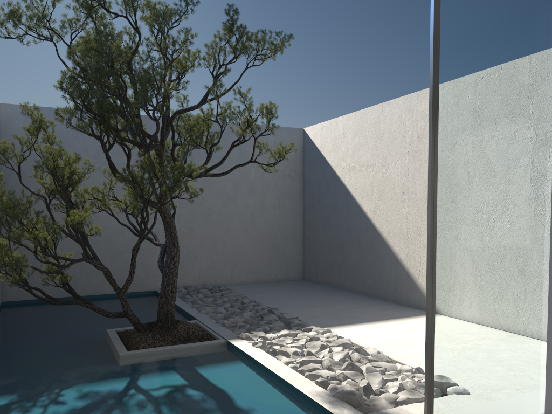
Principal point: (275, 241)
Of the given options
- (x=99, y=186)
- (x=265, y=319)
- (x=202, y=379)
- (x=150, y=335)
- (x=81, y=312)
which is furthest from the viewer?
(x=99, y=186)

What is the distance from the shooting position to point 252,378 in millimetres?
3703

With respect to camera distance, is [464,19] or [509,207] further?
[509,207]

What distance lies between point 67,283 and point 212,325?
1558mm

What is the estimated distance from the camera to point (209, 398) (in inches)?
130

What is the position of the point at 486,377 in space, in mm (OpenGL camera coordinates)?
(1140, -736, -2581)

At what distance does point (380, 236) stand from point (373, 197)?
23.3 inches

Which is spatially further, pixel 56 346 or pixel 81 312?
pixel 81 312

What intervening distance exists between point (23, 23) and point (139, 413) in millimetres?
3019

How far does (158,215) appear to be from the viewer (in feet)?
24.9

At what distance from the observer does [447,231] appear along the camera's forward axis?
2.40 m

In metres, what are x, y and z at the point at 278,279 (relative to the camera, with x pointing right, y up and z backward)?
(0.04, -0.68, -8.57)

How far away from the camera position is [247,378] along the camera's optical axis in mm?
3705

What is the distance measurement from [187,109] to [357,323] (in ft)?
9.50

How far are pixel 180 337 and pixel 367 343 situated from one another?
5.88 ft

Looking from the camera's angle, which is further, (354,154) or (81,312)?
(354,154)

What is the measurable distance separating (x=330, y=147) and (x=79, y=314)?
4.56 metres

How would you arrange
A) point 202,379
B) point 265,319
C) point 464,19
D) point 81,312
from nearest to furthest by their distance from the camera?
point 464,19
point 202,379
point 265,319
point 81,312

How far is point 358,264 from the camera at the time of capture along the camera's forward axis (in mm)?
7255

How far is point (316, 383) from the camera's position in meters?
3.43

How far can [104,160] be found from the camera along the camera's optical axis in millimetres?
7185

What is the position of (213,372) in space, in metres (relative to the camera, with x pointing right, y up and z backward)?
(-0.51, -1.06, -3.86)

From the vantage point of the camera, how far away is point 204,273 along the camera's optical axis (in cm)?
796
